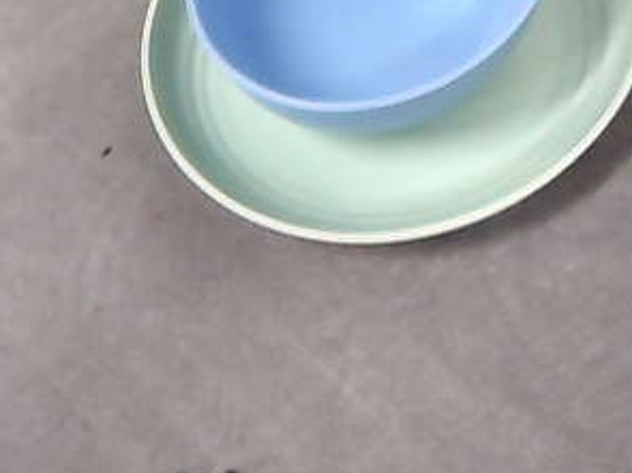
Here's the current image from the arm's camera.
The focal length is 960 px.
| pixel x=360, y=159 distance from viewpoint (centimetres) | 39.4 |
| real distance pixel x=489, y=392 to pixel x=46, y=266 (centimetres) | 18.8 |
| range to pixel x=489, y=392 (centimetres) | 35.0 |
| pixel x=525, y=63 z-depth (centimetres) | 39.7 |
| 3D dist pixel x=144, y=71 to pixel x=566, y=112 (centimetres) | 17.2 |
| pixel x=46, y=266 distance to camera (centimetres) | 40.2 |
